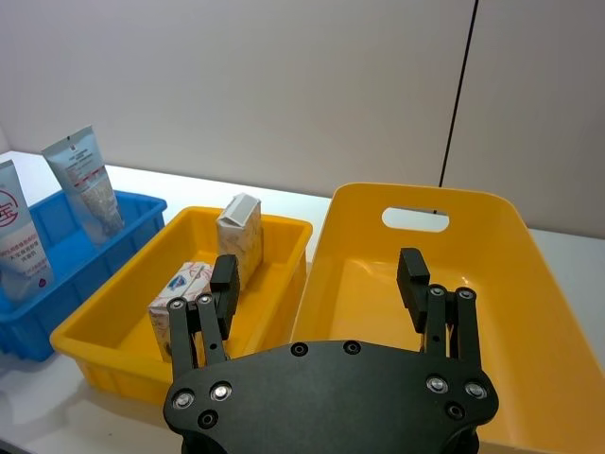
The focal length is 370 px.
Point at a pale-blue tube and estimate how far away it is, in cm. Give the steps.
Position in the image: (86, 180)
Opposite edges: (68, 198), (108, 177)
Size in pixels = √((108 - 68)² + (198 - 177)²) = 45 px
Actual size ≈ 5.4 cm
Depth = focal length · actual size / size in pixels = 370 · 5.4 / 45 = 44.4 cm
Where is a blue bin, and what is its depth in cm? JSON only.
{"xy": [131, 212], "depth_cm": 53.0}
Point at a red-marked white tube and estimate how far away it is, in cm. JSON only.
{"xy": [20, 241], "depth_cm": 38.1}
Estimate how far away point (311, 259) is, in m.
0.53
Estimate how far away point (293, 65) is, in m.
0.57
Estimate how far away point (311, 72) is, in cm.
57.3
